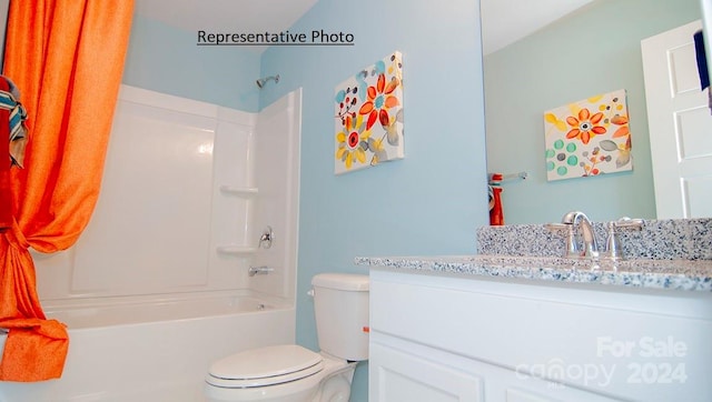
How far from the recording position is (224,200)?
9.11 ft

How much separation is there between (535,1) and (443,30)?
359 mm

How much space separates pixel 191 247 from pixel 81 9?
1.52 m

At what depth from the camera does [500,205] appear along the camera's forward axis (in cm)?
128

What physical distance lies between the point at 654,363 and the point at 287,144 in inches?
87.5

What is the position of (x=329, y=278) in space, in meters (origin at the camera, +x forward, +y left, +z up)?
(1.58, 0.11, -0.34)

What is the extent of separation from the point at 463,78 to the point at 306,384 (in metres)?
1.32

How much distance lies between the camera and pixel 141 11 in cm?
249

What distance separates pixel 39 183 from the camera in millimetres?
1651

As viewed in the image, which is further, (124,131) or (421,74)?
(124,131)

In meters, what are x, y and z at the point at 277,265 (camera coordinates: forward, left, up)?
(2.44, 0.53, -0.44)

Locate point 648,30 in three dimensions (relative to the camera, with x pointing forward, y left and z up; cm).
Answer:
(101, -81, 48)

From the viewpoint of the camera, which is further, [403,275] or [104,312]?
[104,312]

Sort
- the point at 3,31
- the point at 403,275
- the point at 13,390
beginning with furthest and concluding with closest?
the point at 3,31 > the point at 13,390 > the point at 403,275

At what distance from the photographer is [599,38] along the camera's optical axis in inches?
43.4

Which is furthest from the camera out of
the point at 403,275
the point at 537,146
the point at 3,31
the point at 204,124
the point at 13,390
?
the point at 204,124

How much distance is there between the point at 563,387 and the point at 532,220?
0.65 meters

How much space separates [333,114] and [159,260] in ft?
5.02

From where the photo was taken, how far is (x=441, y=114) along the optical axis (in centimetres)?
148

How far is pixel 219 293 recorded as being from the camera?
2660 millimetres

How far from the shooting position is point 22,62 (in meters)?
1.73

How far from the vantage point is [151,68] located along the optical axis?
8.38 feet

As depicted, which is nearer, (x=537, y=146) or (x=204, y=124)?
(x=537, y=146)
